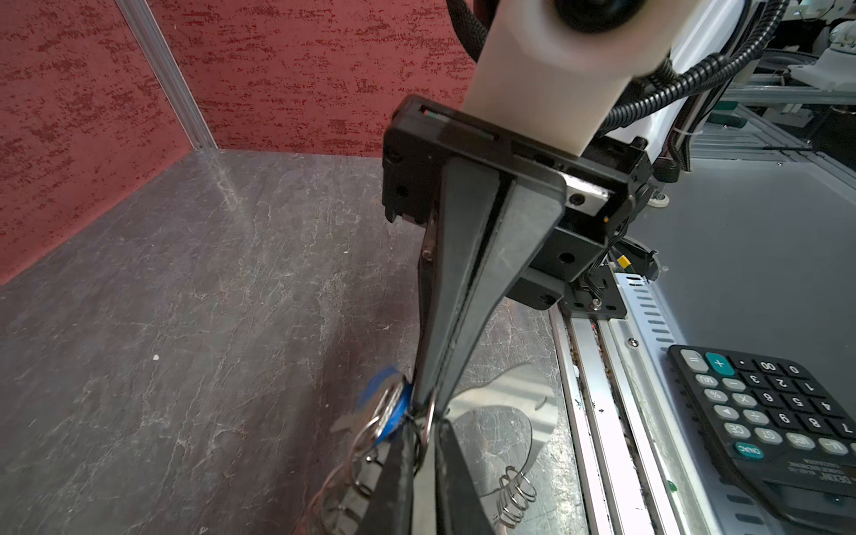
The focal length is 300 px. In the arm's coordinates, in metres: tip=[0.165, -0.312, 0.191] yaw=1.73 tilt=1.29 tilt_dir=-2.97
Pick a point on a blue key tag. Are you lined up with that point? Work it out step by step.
Blue key tag: at (393, 407)
Going straight down, the gripper lands at: (425, 435)
Offset right in the image ≈ -0.010 m
Offset up in the image ≈ 0.007 m
Image right, in the arm's axes = (cos(yaw), sin(yaw)) = (cos(1.73), sin(1.73)) = (-0.159, 0.987)
Image up, in the arm's axes = (-sin(yaw), cos(yaw)) = (-0.987, -0.159)
Move = offset right × image right + offset up × image up = -0.010 × (-0.159, 0.987) + 0.007 × (-0.987, -0.159) = (-0.005, -0.011) m
Target = tip + move = (0.165, -0.312) + (-0.005, -0.011) = (0.160, -0.323) m
Distance to move = √((-0.005)² + (-0.011)²) = 0.012 m
Lined up (within 0.02 m)? 0.012 < 0.02, so yes
